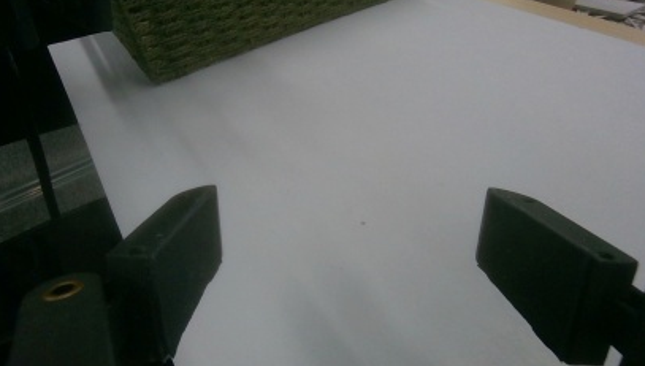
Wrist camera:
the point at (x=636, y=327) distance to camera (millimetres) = 62
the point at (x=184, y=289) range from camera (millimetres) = 76
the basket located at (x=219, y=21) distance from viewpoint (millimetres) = 347
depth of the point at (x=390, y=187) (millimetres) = 241
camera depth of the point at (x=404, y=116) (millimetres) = 295
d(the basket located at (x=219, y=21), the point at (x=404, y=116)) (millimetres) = 212
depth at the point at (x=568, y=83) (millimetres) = 317
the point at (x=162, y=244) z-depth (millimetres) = 68
